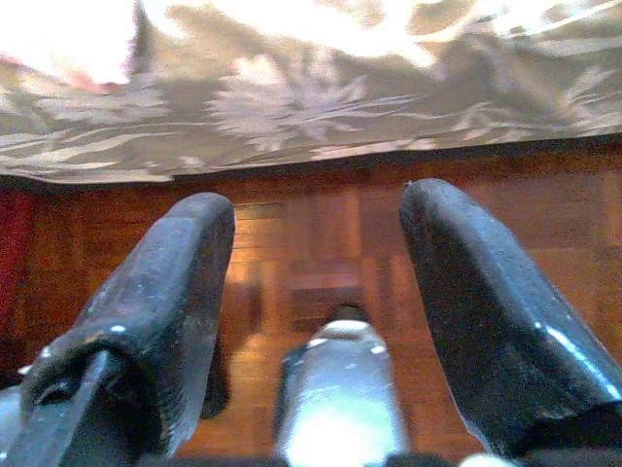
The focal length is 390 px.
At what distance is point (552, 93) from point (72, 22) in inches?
17.56

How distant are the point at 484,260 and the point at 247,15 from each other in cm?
29.3

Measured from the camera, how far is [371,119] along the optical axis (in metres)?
0.424

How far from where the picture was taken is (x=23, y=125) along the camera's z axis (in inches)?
14.56

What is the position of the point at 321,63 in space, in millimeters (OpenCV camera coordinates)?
(11, -138, 321)

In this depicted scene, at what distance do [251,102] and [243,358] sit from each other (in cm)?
50.4

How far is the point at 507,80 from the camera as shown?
1.197 ft

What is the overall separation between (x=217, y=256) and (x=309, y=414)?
156mm

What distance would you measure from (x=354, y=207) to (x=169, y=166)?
1.080 ft

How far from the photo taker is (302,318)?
708 millimetres

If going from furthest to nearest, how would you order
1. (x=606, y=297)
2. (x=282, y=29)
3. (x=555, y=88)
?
(x=606, y=297) > (x=555, y=88) > (x=282, y=29)

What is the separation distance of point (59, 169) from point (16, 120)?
149 mm

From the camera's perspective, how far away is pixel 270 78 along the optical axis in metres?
0.334

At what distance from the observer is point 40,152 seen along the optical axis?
432 millimetres

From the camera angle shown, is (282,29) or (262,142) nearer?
(282,29)

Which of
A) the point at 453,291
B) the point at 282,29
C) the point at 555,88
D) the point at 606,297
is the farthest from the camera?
the point at 606,297

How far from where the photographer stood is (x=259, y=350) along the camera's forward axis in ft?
2.339

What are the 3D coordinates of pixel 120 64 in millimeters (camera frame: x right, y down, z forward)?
(-144, -127, 297)

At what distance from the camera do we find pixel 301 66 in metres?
0.323

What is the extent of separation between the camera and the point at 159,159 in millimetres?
490

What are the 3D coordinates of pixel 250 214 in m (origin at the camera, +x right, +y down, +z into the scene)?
(-0.106, -0.027, 0.715)

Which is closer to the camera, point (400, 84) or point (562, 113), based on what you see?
point (400, 84)

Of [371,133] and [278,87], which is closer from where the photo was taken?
[278,87]
